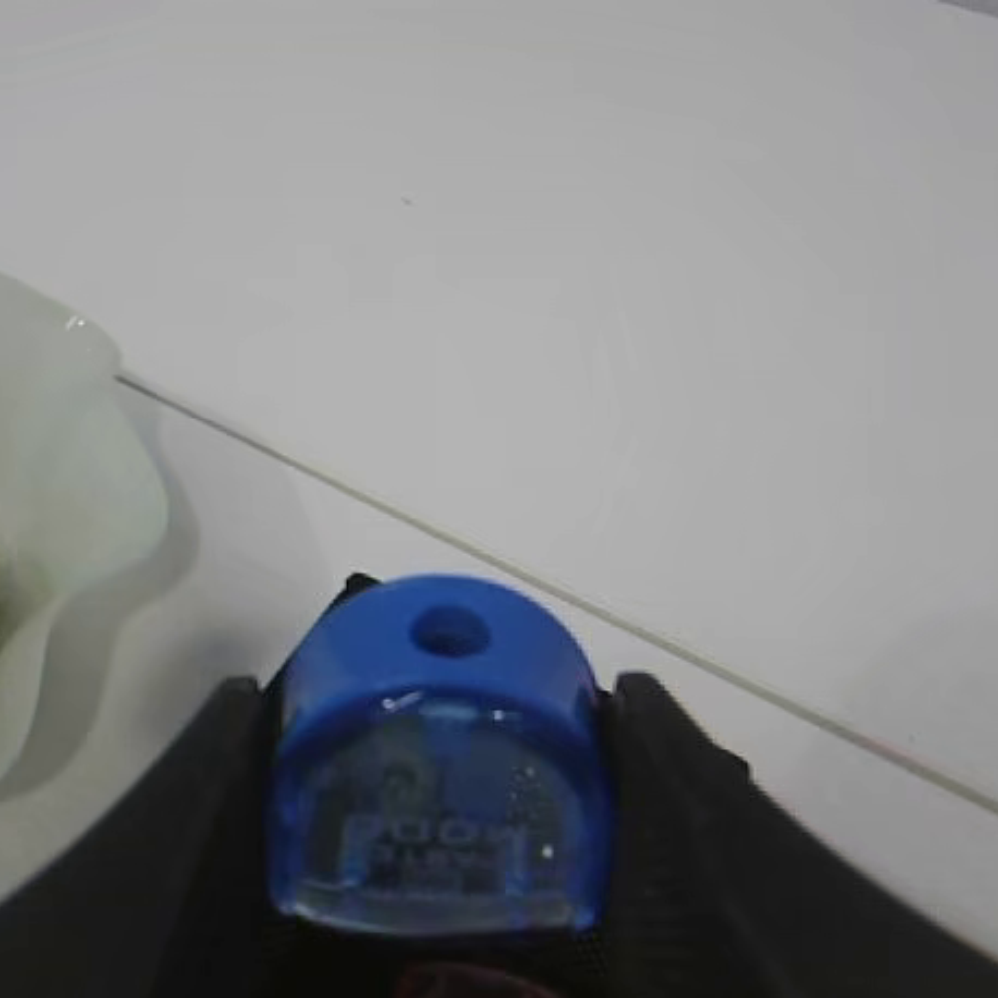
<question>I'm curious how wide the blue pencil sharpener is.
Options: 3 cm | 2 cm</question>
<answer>3 cm</answer>
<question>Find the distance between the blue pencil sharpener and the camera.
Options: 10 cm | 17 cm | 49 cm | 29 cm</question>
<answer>10 cm</answer>
